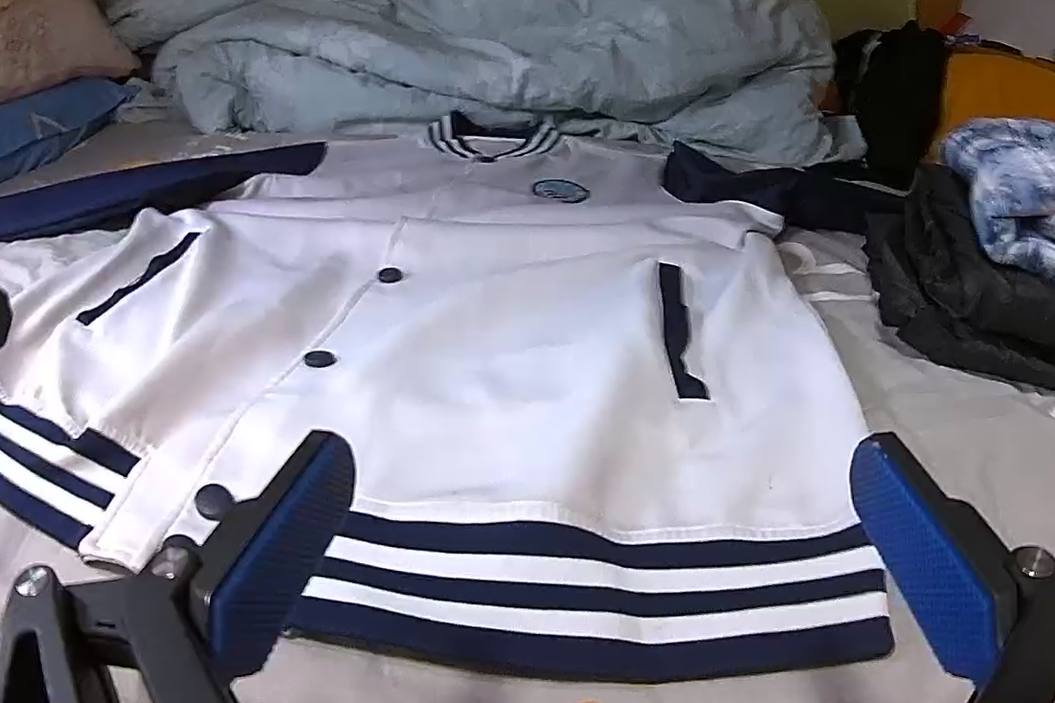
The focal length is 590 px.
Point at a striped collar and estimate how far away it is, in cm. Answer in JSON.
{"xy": [446, 138], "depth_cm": 74.2}
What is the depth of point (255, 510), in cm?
7.5
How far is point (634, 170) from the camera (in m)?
0.701
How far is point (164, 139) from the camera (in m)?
0.693
